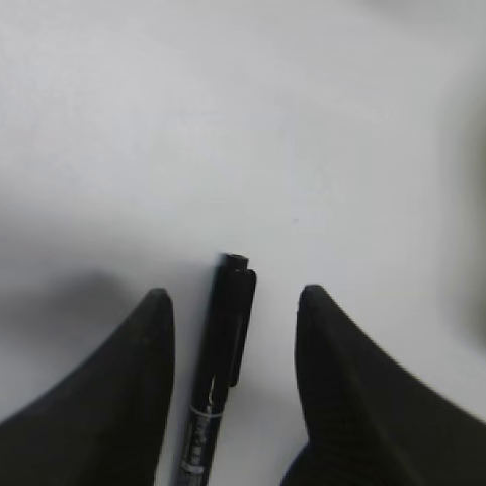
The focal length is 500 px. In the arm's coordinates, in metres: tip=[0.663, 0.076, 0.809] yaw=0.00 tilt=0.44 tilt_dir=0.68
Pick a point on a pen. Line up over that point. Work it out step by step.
Pen: pixel (220, 366)
Where the gripper would land: (194, 287)
Gap right in the image ~ 0.005 m
Gap up in the image ~ -0.023 m
Image right, in the arm's axes = (cos(yaw), sin(yaw)) = (cos(0.00), sin(0.00)) = (1.000, 0.000)
Image up, in the arm's axes = (-sin(yaw), cos(yaw)) = (0.000, 1.000)
Move = gap right * image right + gap up * image up = 0.005 * (1.000, 0.000) + (-0.023) * (0.000, 1.000) = (0.005, -0.023) m
Goal = tip + move = (0.663, 0.076) + (0.005, -0.023) = (0.668, 0.053) m
Length of the move = sqrt(0.005**2 + (-0.023)**2) = 0.024 m
Lined up before the move (within 0.02 m)? 0.024 >= 0.02, so no
